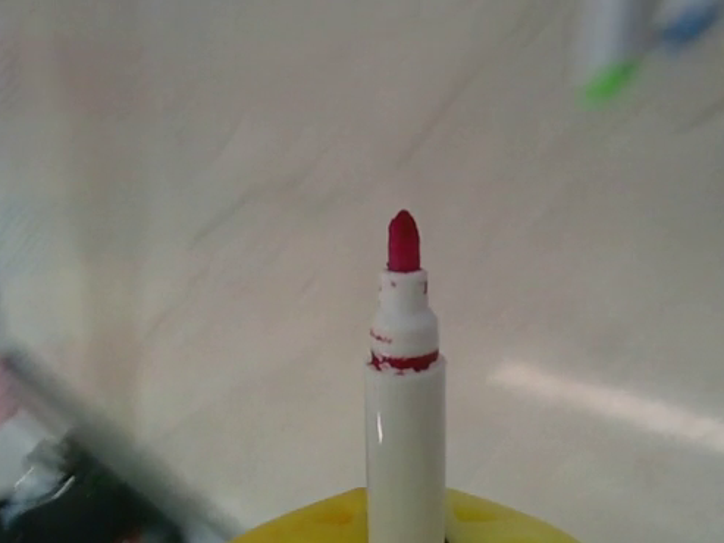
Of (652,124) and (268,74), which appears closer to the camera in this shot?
(652,124)

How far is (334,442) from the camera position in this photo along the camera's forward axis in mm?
250

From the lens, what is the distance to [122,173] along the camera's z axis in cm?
34.8

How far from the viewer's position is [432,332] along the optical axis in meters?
0.064

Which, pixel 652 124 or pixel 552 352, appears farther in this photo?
pixel 552 352

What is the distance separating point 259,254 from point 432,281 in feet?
0.324

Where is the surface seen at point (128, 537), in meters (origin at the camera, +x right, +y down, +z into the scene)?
(-0.182, 0.208, 0.445)

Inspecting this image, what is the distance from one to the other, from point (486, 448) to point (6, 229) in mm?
512

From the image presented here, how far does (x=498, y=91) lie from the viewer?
6.52 inches

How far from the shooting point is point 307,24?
8.48 inches

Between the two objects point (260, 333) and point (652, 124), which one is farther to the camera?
point (260, 333)

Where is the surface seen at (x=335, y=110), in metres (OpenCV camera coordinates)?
(-0.009, -0.058, 0.213)

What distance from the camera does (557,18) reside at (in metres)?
0.150

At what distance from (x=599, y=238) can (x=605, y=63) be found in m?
0.044

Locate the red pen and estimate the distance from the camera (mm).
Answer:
[406,416], 62 mm

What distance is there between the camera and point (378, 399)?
6.4cm

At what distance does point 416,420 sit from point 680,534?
130 mm

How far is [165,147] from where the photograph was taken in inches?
12.06
